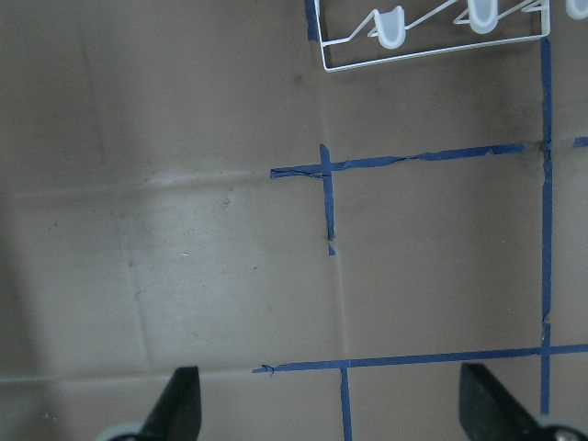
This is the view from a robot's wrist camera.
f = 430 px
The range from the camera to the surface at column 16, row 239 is 52.3 cm.
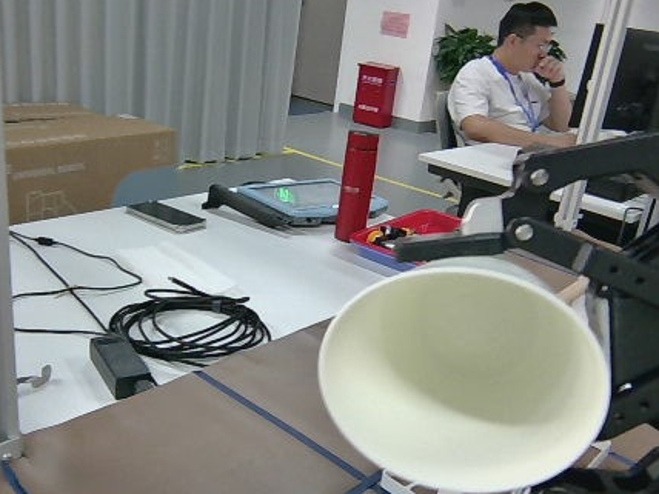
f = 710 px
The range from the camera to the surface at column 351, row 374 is 25.1 cm.
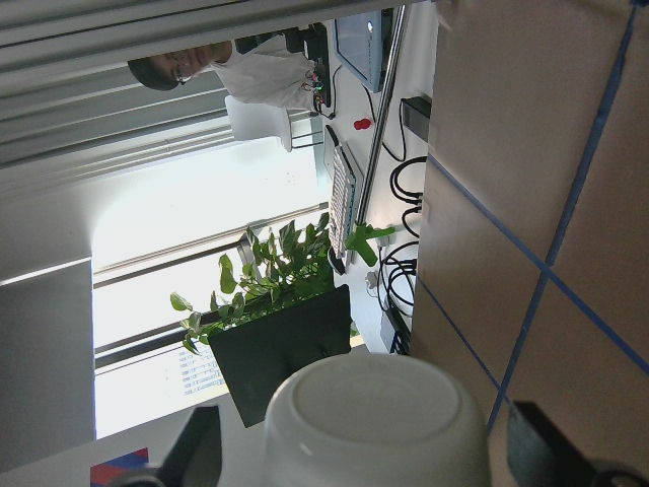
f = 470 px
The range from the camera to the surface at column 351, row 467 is 10.3 cm.
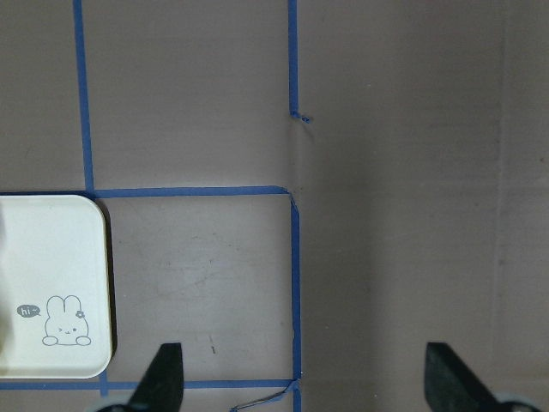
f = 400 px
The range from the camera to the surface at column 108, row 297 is 48.1 cm.
